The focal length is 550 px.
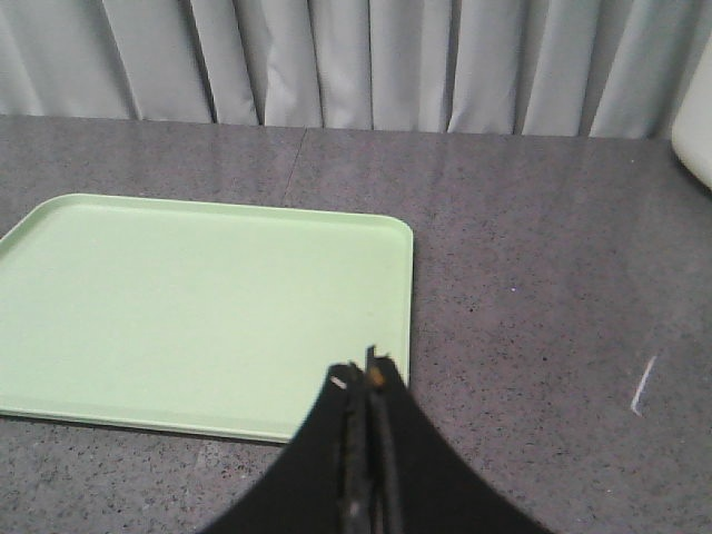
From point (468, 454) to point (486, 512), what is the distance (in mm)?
306

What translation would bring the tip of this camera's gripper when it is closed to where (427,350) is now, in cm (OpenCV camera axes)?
(5.4, 4.2, 30.0)

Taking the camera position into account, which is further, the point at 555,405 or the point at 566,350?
the point at 566,350

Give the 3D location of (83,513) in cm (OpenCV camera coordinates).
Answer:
(-15.3, 14.8, 31.6)

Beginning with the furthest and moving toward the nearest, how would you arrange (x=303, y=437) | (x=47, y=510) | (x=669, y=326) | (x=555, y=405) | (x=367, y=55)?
1. (x=367, y=55)
2. (x=669, y=326)
3. (x=555, y=405)
4. (x=47, y=510)
5. (x=303, y=437)

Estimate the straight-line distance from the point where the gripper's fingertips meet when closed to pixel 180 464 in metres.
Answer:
0.267

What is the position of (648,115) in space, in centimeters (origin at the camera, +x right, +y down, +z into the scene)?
(37.6, -17.6, 70.3)

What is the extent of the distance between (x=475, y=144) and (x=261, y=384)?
0.454m

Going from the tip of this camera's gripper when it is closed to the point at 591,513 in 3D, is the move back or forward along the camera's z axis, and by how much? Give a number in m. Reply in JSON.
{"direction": "forward", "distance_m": 0.201}

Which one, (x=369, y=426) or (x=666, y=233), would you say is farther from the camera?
(x=666, y=233)

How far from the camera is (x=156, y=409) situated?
0.369m

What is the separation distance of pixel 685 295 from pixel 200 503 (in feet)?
1.360

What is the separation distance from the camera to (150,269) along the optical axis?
48.8 cm

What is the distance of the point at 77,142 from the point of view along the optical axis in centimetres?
69.6

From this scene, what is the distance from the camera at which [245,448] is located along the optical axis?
0.349 meters

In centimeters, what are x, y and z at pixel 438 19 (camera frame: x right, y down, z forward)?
(10.1, -27.3, 64.3)

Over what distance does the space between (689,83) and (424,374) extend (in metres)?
0.536

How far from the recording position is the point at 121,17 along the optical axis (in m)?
0.679

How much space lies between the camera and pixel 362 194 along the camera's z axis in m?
0.605

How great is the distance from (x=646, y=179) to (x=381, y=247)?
0.338m

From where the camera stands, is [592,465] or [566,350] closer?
[592,465]

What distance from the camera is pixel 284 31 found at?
0.679m

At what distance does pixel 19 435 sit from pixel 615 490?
0.373 metres

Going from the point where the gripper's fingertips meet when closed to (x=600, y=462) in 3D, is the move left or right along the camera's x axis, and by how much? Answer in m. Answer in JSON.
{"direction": "right", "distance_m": 0.151}

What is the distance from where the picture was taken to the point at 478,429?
1.188ft

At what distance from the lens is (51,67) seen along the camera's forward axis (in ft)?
2.400

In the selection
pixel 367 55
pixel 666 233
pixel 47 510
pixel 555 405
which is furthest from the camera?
pixel 367 55
